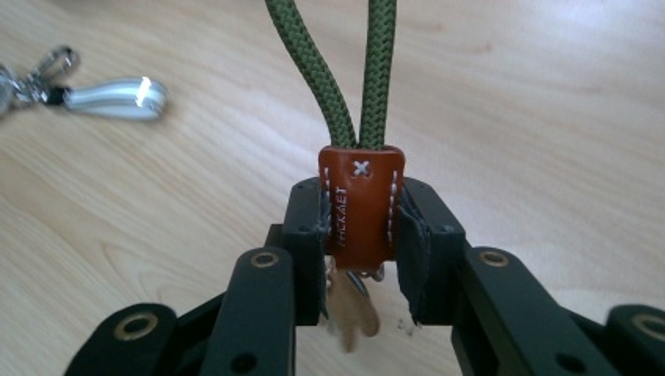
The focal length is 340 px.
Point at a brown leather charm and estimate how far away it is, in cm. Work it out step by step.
Location: (361, 174)
Edge pixels: (361, 149), (361, 270)
Size in pixels = 270 − 149 = 121 px
Real size ≈ 3.2 cm
Depth = focal length × real size ÷ size in pixels = 340 × 3.2 ÷ 121 = 9.0 cm
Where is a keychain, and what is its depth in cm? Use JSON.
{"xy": [126, 97], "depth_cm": 20.7}
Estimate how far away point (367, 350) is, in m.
0.17
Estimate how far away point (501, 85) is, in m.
0.20
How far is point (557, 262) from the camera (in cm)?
17.0
